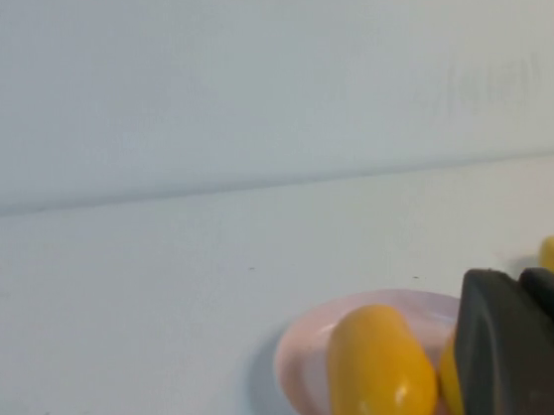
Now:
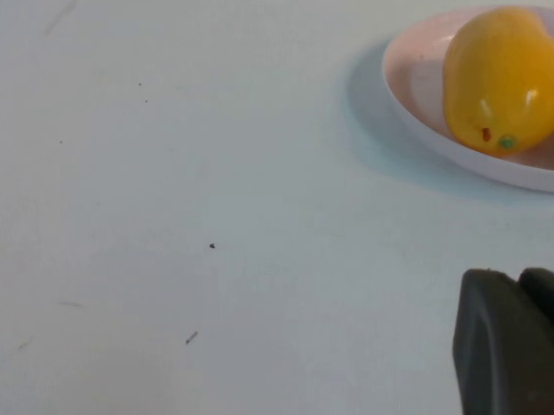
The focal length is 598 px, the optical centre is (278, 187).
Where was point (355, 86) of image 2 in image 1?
[254, 387]
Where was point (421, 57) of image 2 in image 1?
[309, 347]
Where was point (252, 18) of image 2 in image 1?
[154, 325]
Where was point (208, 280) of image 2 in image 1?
out of view
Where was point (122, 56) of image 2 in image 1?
[27, 385]
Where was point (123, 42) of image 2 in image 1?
[28, 369]
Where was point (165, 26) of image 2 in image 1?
[70, 345]
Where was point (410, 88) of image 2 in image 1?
[303, 383]
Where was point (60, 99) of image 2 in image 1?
out of view
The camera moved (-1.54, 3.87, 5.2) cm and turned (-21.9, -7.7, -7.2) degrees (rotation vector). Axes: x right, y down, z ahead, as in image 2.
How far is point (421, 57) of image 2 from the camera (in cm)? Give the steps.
In image 1: (309, 347)
Lens distortion: small
With the camera's turn undone = (309, 347) rotated by (21.9, 7.7, 7.2) degrees = (384, 123)
Shift in y = 123 - 57 = 66 px
Pixels from centre = 123 - 187 = -64 px
Depth = (focal length * move down - pixels from centre * move ahead) / shift = (598 * 3.87 - (-64) * 5.2) / 66 = (2314.26 - (-332.8)) / 66 = 2647.06 / 66 = 40.1 cm
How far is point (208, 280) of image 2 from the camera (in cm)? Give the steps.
In image 1: out of view, so can't triangulate
Depth ≈ 27.1 cm
